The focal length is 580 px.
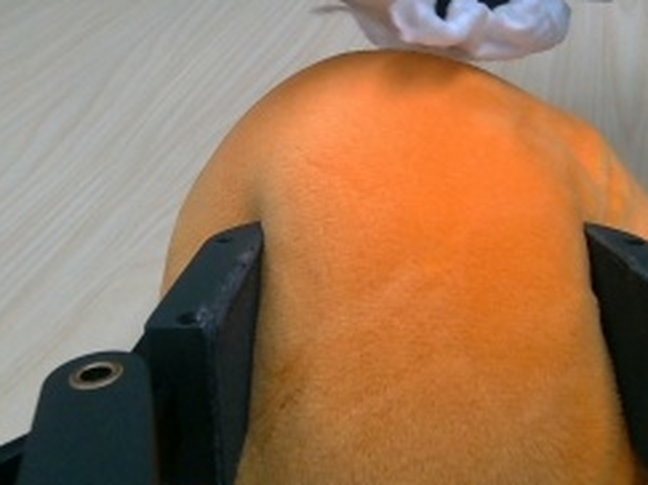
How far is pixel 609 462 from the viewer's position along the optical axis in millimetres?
76

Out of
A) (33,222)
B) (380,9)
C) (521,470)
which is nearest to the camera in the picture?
(521,470)

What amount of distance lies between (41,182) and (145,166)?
0.161ft

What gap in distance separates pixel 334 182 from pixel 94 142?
0.809 feet

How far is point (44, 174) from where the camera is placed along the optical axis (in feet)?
0.948

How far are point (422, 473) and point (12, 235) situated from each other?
0.237 meters

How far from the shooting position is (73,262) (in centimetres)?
24.1

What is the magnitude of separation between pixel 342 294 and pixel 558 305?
3.2 cm

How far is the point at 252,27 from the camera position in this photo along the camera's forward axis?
0.387 metres

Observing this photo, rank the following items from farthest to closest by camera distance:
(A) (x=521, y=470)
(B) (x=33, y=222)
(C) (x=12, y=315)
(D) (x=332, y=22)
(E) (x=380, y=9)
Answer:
1. (D) (x=332, y=22)
2. (B) (x=33, y=222)
3. (C) (x=12, y=315)
4. (E) (x=380, y=9)
5. (A) (x=521, y=470)

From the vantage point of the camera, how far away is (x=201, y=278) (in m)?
0.080

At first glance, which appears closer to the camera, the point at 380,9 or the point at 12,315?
the point at 380,9

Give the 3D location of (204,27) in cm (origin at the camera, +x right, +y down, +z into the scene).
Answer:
(-8.0, -14.5, 39.5)

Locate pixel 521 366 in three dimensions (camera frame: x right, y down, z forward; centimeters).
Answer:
(2.7, 1.7, 7.8)

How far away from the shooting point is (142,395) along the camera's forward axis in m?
0.062

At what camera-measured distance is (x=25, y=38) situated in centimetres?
41.2

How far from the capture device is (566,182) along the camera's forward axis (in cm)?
9.5

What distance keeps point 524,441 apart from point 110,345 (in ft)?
0.545

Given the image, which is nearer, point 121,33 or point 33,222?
point 33,222

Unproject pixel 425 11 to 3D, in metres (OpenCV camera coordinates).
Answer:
(0.020, -0.044, 0.109)

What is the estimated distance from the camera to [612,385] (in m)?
0.081

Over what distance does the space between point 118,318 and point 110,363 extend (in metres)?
0.157

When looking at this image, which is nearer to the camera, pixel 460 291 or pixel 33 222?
pixel 460 291
